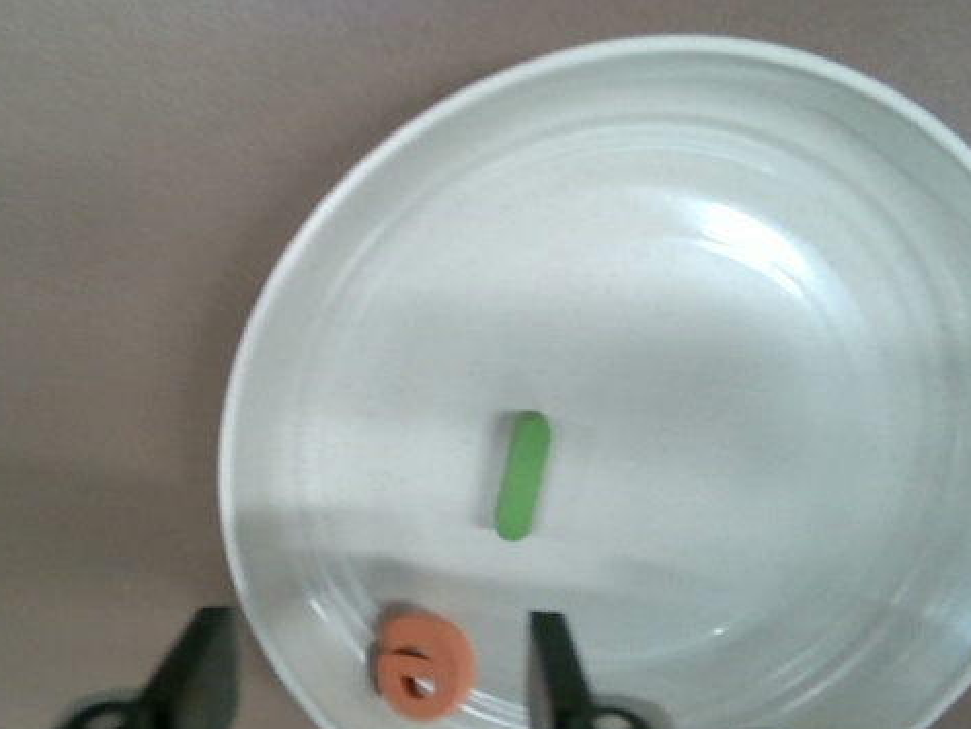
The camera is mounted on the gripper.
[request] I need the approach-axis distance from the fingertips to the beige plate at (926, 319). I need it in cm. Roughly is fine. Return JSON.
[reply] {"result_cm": 3}
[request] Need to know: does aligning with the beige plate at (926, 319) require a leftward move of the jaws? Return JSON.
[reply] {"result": false}
